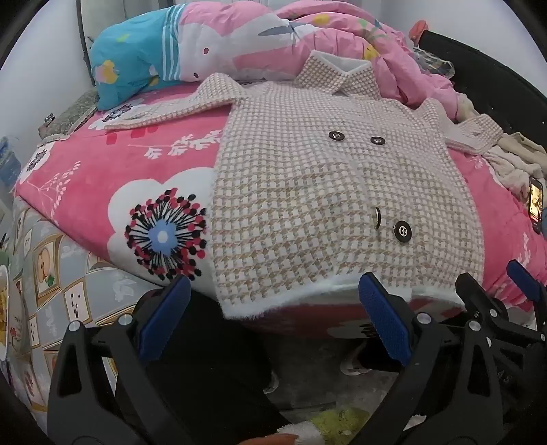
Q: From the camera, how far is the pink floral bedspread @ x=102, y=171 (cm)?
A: 30 cm.
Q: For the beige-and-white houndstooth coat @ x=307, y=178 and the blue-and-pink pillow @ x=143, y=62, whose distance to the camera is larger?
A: The blue-and-pink pillow, I'd say.
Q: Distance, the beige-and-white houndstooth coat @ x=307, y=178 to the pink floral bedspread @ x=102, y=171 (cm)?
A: Roughly 39 cm.
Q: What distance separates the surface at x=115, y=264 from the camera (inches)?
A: Its depth is about 10 in.
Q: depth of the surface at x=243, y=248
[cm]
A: About 22 cm from the camera.
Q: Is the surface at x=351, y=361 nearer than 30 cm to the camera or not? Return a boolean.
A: false
